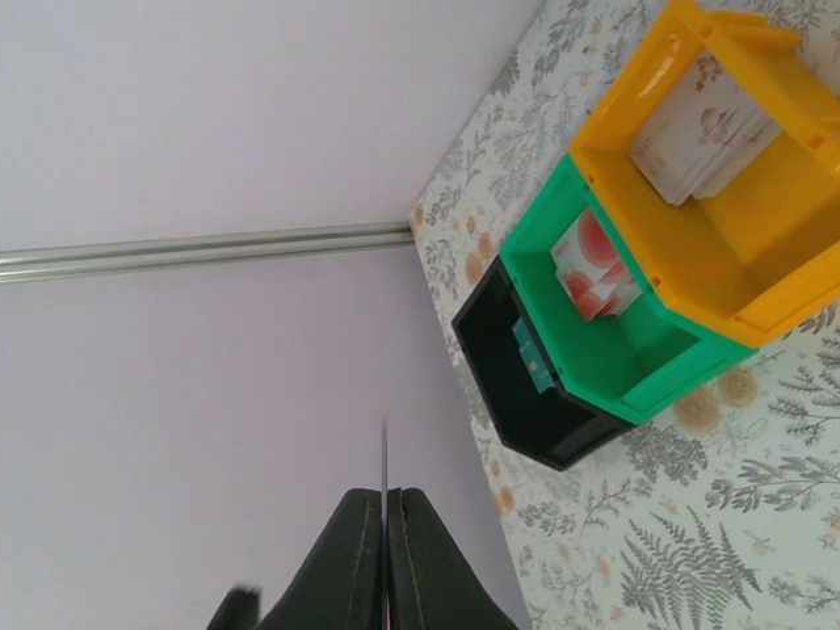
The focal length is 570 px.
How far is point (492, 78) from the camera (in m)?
0.613
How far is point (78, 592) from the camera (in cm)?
58.7
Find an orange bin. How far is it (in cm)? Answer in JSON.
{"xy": [781, 223], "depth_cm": 35.1}
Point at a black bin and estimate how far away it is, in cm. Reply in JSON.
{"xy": [512, 408], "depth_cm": 55.8}
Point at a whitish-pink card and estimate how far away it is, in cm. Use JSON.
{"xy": [701, 131], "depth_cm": 35.3}
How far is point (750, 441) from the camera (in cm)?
39.3
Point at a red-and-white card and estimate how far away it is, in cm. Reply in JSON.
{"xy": [591, 263], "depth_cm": 45.4}
